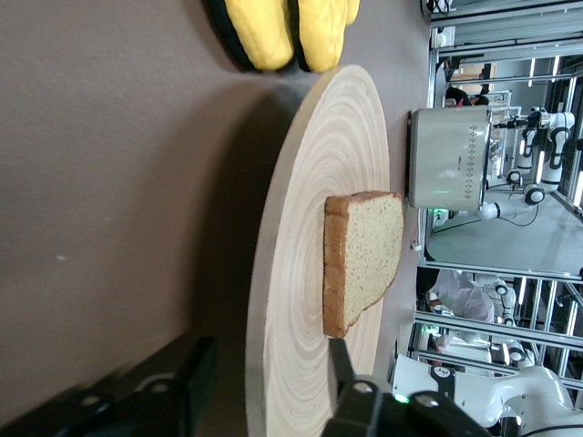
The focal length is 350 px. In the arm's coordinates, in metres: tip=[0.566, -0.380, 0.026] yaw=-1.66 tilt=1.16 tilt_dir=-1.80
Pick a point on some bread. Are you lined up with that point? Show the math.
Bread: at (364, 256)
Going straight down, the gripper lands at: (270, 355)
Gap right in the image: about 0.155 m
Gap up in the image: about 0.002 m
Image right, in the arm's axes = (cos(yaw), sin(yaw)) = (cos(-1.66), sin(-1.66)) = (-0.089, -0.996)
Image up, in the arm's axes = (-sin(yaw), cos(yaw)) = (0.996, -0.089)
Move = gap right * image right + gap up * image up = 0.155 * (-0.089, -0.996) + 0.002 * (0.996, -0.089) = (-0.012, -0.155) m
Goal = tip + move = (0.566, -0.380) + (-0.012, -0.155) = (0.554, -0.535) m
Length of the move = sqrt((-0.012)^2 + (-0.155)^2) = 0.155 m
Lined up (within 0.02 m)? 0.155 >= 0.02, so no
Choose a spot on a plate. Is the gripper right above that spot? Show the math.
Plate: at (338, 164)
Going straight down, the gripper lands at: (270, 355)
Gap right in the image: about 0.128 m
Gap up in the image: about 0.081 m
Image right, in the arm's axes = (cos(yaw), sin(yaw)) = (cos(-1.66), sin(-1.66)) = (-0.089, -0.996)
Image up, in the arm's axes = (-sin(yaw), cos(yaw)) = (0.996, -0.089)
Move = gap right * image right + gap up * image up = 0.128 * (-0.089, -0.996) + 0.081 * (0.996, -0.089) = (0.069, -0.135) m
Goal = tip + move = (0.566, -0.380) + (0.069, -0.135) = (0.635, -0.515) m
Length of the move = sqrt(0.069^2 + (-0.135)^2) = 0.152 m
Lined up (within 0.02 m)? 0.152 >= 0.02, so no
